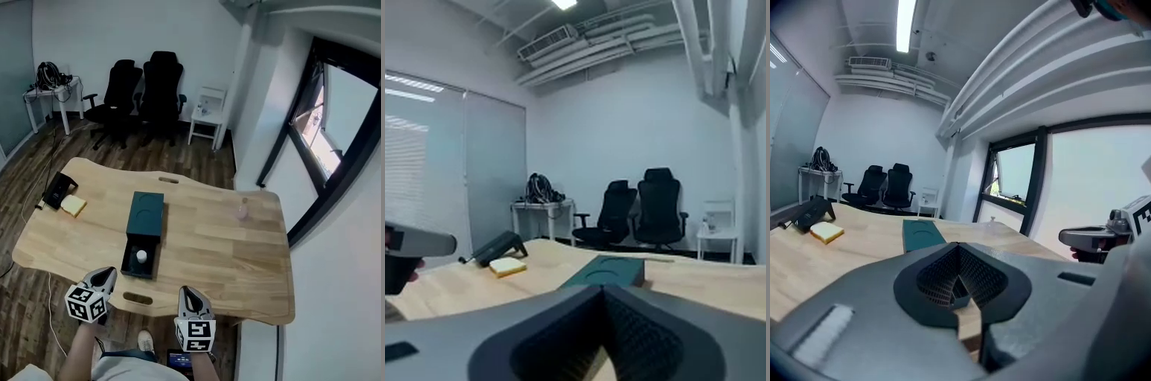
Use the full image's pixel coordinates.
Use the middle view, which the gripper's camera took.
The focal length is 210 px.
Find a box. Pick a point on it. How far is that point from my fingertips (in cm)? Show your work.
Where the fingertips would meet: pixel (592, 281), depth ≈ 10.7 cm
Box: pixel (607, 274), depth ≈ 51.1 cm
Forward = object depth - fingertip depth = 51.1 - 10.7 = 40.4 cm
Right of the fingertips ≈ 1.4 cm
Down from the fingertips ≈ 18.0 cm
Distance = sqrt(forward^2 + right^2 + down^2) = sqrt(40.4^2 + 1.4^2 + 18.0^2) = 44.3 cm
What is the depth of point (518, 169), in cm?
341.3
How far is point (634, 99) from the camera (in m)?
2.870
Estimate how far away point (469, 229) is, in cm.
263.7
